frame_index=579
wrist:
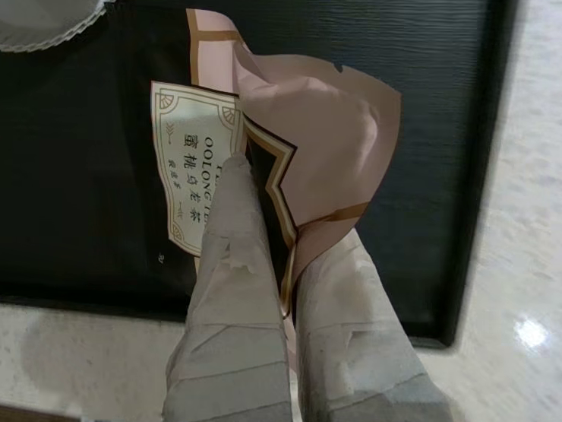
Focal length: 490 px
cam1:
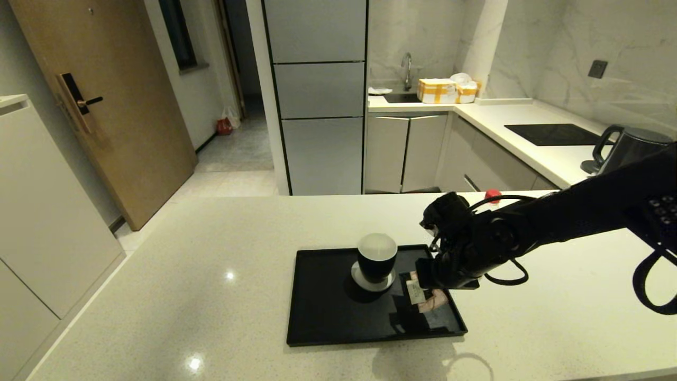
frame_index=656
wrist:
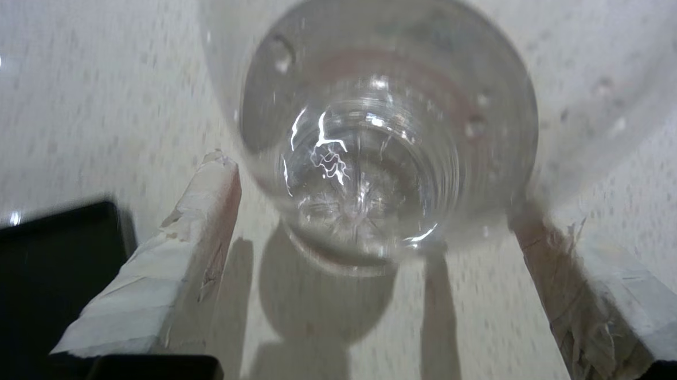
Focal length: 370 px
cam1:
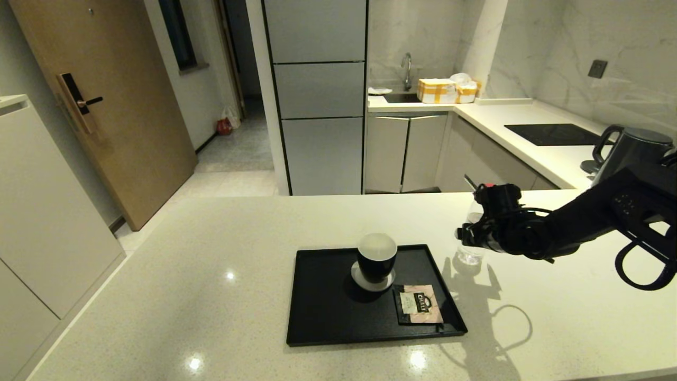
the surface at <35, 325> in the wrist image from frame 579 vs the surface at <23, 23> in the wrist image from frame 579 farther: The surface at <35, 325> in the wrist image from frame 579.
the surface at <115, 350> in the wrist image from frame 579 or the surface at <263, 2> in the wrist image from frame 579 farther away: The surface at <115, 350> in the wrist image from frame 579.
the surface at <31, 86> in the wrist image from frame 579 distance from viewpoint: 18 centimeters.
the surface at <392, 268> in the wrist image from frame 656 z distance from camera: 18 centimeters.
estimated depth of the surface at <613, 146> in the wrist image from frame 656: 18 centimeters.
